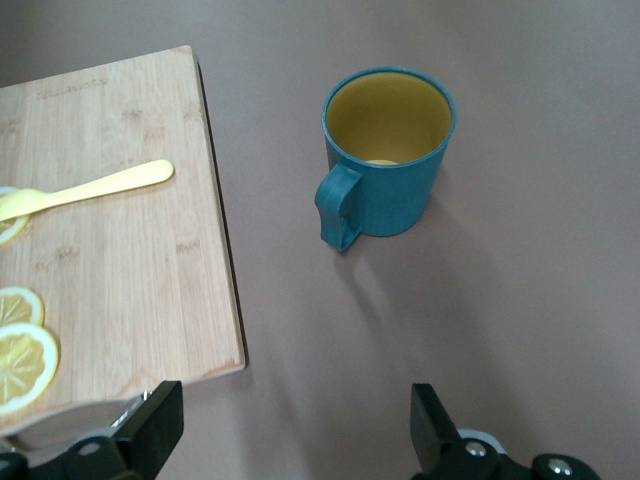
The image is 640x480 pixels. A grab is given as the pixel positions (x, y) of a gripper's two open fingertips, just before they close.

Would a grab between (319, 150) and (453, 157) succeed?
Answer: Yes

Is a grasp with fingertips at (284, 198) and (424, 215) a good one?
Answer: No

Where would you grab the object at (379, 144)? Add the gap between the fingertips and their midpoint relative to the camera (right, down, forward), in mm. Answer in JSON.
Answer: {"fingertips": [[318, 150], [452, 161]], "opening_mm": 90, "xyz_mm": [41, -60, 261]}

